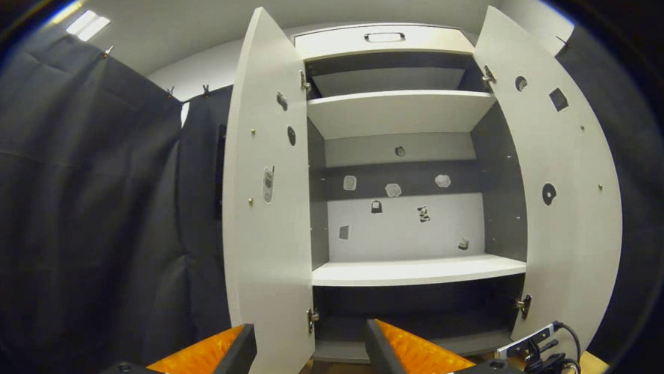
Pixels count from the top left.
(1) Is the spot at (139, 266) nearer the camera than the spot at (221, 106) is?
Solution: Yes
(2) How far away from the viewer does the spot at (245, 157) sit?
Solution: 257 mm
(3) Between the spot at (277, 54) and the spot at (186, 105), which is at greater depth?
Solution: The spot at (186, 105)
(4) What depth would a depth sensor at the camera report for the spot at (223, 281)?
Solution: 897 mm
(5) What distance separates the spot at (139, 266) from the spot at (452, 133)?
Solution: 1256 mm
